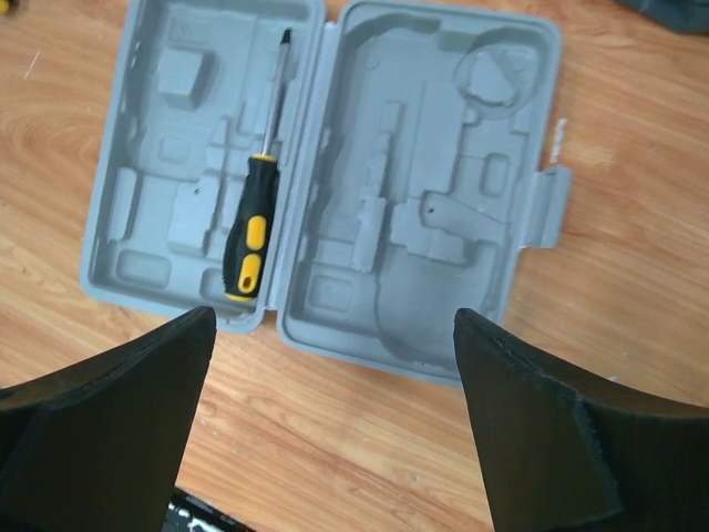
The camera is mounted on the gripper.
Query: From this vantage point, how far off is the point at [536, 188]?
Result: 223 mm
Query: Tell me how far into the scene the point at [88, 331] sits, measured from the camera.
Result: 285 mm
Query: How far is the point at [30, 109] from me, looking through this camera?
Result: 291 mm
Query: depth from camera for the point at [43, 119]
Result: 290 mm
